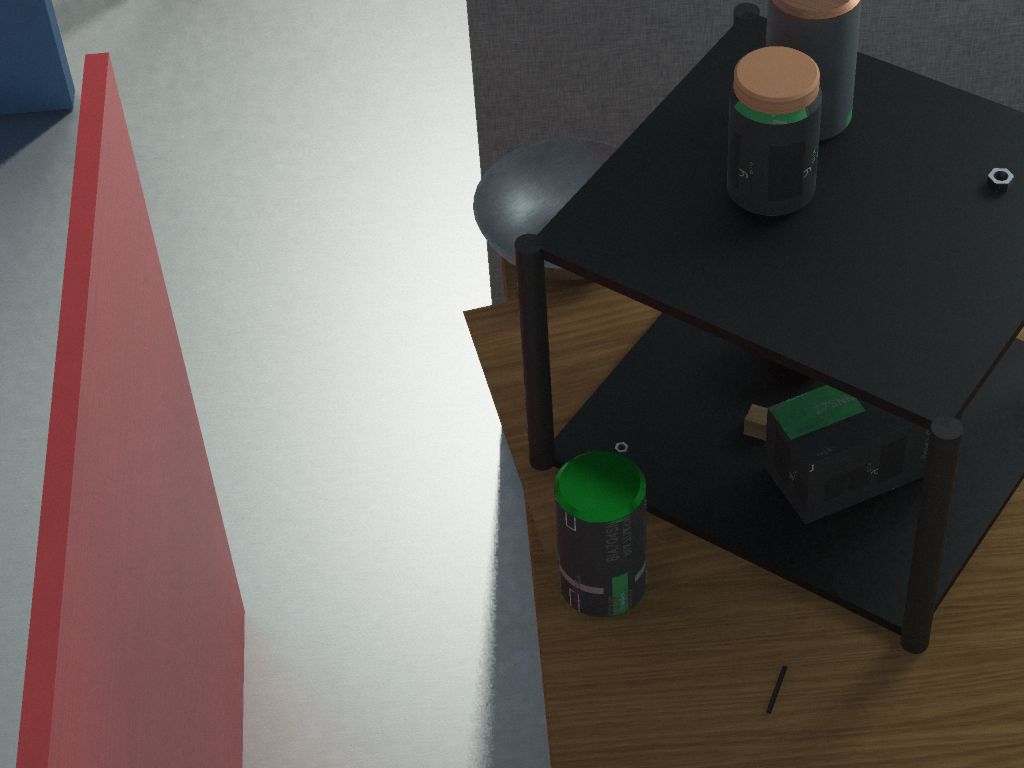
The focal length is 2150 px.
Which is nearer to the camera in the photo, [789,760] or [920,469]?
[789,760]

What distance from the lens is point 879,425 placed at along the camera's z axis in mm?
1611

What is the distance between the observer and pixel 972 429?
66.81 inches

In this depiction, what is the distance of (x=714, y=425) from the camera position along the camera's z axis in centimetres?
171.4

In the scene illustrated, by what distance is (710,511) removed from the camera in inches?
65.18

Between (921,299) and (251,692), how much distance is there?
1.086 meters

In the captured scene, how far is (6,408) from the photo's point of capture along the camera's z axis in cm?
261.4

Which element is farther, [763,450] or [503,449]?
[503,449]

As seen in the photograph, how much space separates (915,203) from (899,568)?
10.90 inches

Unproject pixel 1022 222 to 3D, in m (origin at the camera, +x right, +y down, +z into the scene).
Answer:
(0.362, -0.114, 1.521)

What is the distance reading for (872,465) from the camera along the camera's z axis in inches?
63.97

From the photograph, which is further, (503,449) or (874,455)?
(503,449)

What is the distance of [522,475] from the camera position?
170.2 cm

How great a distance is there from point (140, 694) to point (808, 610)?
524 millimetres

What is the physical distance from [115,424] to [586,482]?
15.42 inches

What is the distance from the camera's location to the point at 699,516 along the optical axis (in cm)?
165.3

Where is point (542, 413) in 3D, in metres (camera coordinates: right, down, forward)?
(0.023, 0.023, 1.654)
